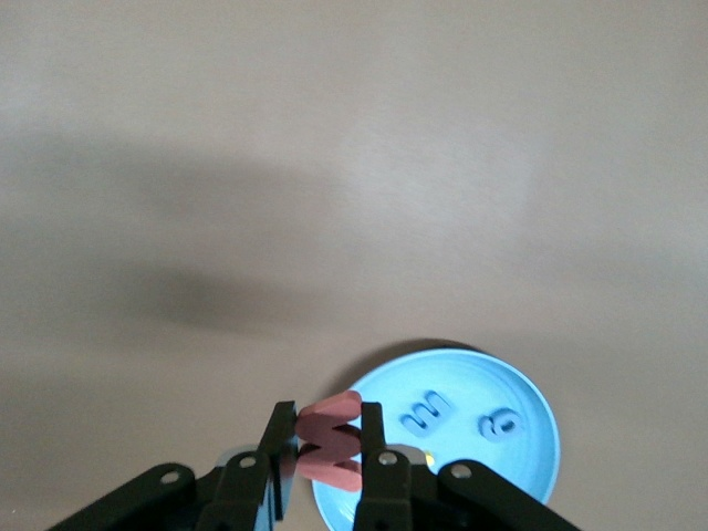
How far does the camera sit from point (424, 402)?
It's 0.34 m away.

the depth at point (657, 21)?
Close to 0.31 m.

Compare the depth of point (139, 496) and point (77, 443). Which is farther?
Point (77, 443).

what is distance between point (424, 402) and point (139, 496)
Estimated: 0.27 m.

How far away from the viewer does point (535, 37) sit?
Around 0.30 m.

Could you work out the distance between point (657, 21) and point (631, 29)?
I get 0.02 m.

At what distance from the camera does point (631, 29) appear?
The depth is 0.31 m.

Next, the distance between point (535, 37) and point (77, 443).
The distance is about 0.45 m.

